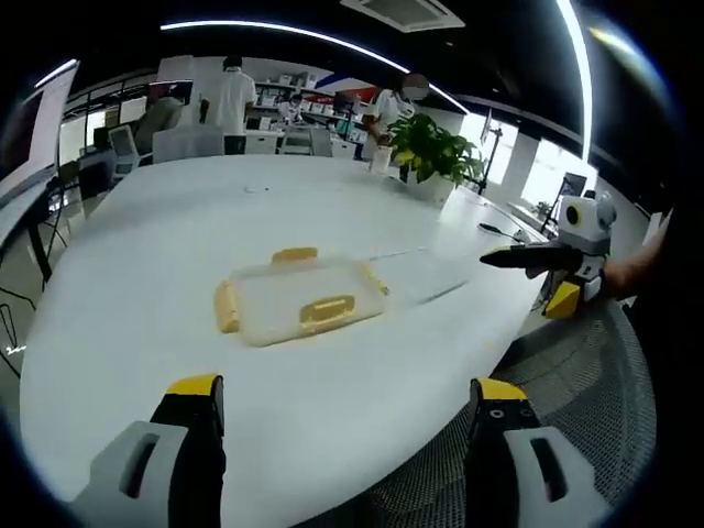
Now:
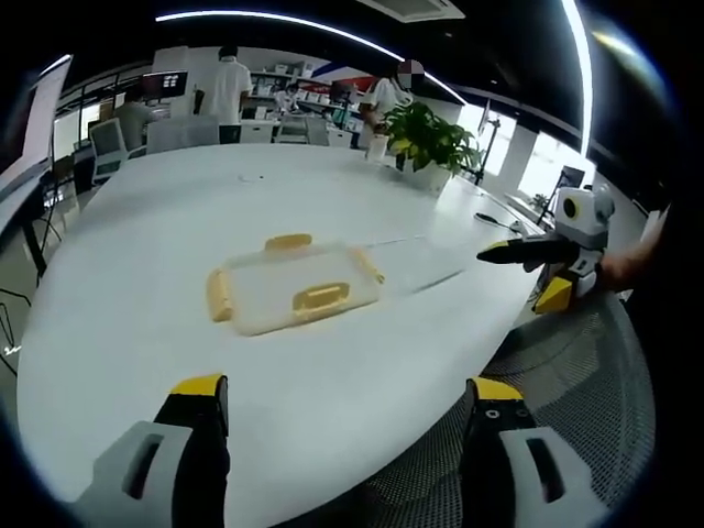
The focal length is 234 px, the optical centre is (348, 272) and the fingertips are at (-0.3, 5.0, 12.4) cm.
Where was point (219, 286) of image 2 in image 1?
[227, 298]
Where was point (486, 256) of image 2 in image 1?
[489, 260]
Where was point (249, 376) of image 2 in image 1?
[255, 386]
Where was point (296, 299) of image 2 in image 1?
[303, 312]
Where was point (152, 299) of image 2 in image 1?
[159, 309]
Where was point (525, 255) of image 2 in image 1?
[528, 262]
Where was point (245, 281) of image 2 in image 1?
[252, 293]
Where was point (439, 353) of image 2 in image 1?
[444, 365]
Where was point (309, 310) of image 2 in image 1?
[316, 323]
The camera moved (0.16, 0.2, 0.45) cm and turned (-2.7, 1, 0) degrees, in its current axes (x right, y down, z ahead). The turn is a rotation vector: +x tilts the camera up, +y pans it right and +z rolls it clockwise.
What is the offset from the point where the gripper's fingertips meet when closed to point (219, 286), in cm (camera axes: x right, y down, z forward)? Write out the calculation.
Same point in image 1: (227, 298)
Lens distortion: too large to triangulate
Depth ≈ 21.4 cm
Right of the camera ≈ -13.3 cm
Down from the camera ≈ 1.5 cm
From the fingertips = (right, down, depth) - fingertips = (-13.3, 1.5, 21.4) - (-0.3, 5.0, 12.4) = (-13.0, -3.5, 9.0) cm
If I closed now, would that point be between the fingertips? no
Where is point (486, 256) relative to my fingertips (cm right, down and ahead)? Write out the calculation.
Same point in image 1: (489, 260)
Lens distortion: too large to triangulate
Depth ≈ 26.0 cm
Right of the camera ≈ 17.7 cm
Down from the camera ≈ -2.0 cm
From the fingertips = (right, down, depth) - fingertips = (17.7, -2.0, 26.0) - (-0.3, 5.0, 12.4) = (18.0, -7.0, 13.6) cm
If I closed now, would that point be between the fingertips? no
